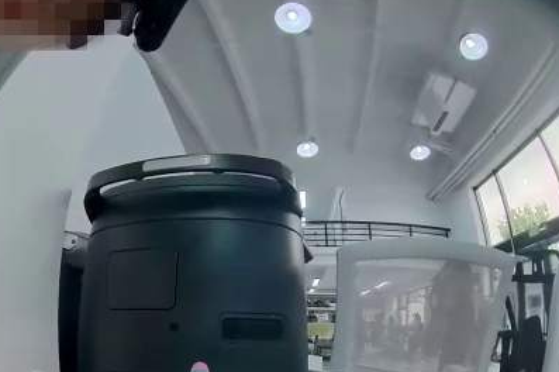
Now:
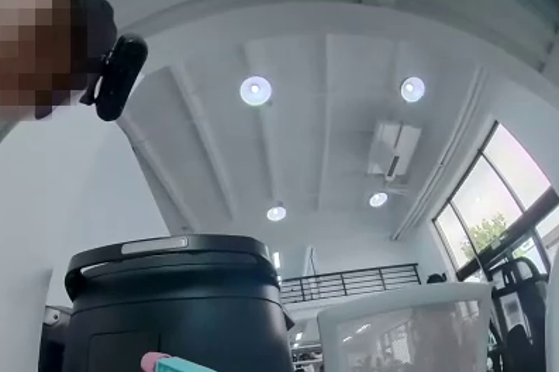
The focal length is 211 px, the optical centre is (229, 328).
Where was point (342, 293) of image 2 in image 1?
[367, 245]
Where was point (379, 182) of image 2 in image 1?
[423, 134]
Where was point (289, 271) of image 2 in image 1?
[315, 212]
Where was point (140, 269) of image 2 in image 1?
[160, 188]
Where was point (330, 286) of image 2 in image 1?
[355, 235]
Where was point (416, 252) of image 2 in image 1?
[450, 217]
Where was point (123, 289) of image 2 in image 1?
[143, 208]
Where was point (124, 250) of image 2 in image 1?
[145, 167]
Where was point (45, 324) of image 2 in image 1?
[64, 249]
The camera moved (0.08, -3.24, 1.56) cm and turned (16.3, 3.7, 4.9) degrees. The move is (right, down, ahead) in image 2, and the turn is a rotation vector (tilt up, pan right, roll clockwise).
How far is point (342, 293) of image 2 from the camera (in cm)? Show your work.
Same point in image 1: (367, 245)
Lens distortion: too large to triangulate
Depth: about 548.3 cm
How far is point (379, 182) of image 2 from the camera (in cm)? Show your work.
Same point in image 1: (423, 134)
Lens distortion: too large to triangulate
Depth: about 401.9 cm
